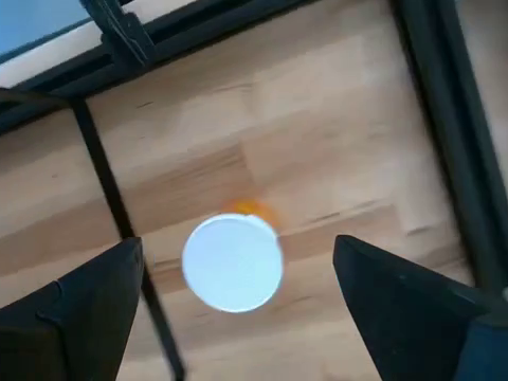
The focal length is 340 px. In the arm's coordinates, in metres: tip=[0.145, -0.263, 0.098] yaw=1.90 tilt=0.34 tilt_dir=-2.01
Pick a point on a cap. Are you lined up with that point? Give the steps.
Cap: pixel (233, 262)
Spot straight below the gripper: (258, 221)
Error right in the picture ≈ -0.011 m
Error up in the picture ≈ -0.020 m
Picture right, in the arm's axes = (cos(yaw), sin(yaw)) = (cos(1.90), sin(1.90)) = (-0.323, 0.946)
Picture up, in the arm's axes = (-sin(yaw), cos(yaw)) = (-0.946, -0.323)
Move = error right · picture right + error up · picture up = -0.011 · (-0.323, 0.946) + (-0.020) · (-0.946, -0.323) = (0.022, -0.004) m
New position = tip + move = (0.145, -0.263) + (0.022, -0.004) = (0.167, -0.267) m
Distance to move = √(0.022² + (-0.004)²) = 0.022 m
Lined up (within 0.02 m)? 0.022 ≥ 0.02, so no
